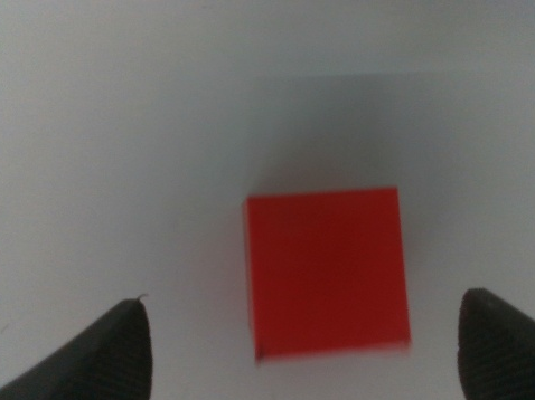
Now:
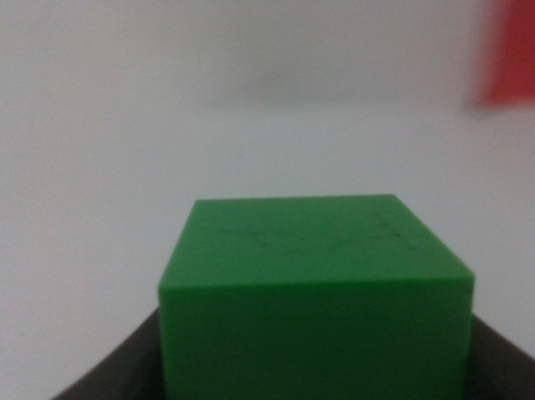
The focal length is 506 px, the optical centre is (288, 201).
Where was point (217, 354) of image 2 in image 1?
moved
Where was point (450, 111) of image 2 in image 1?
out of view
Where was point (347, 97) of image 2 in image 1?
out of view
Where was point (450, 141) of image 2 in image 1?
out of view
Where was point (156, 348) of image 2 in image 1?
on the gripper
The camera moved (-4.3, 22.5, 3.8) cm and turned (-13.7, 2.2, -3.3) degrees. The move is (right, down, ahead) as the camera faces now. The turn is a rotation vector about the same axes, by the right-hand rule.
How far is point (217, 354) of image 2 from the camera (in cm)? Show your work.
In image 1: it moved, so can't triangulate
Depth by eye ≈ 8.9 cm
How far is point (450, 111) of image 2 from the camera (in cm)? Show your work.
In image 1: out of view, so can't triangulate
Depth by eye ≈ 21.2 cm
